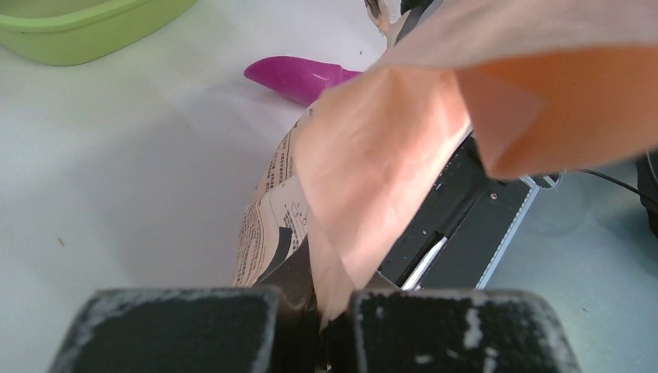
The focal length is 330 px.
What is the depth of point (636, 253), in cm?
51.3
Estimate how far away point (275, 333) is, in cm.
3.6
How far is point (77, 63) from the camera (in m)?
0.343
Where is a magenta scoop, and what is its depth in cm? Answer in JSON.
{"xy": [296, 77], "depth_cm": 37.6}
